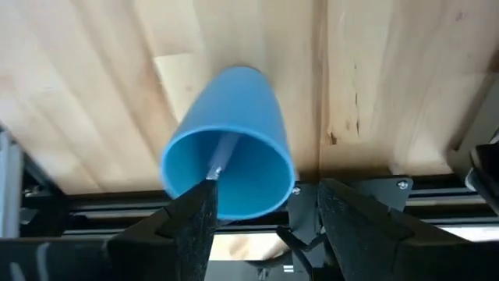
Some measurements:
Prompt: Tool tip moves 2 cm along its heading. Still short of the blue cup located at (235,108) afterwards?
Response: Yes

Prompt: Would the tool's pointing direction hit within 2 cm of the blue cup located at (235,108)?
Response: No

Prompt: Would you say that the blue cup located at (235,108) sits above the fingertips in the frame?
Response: Yes

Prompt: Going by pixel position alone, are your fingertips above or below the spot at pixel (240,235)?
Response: Above

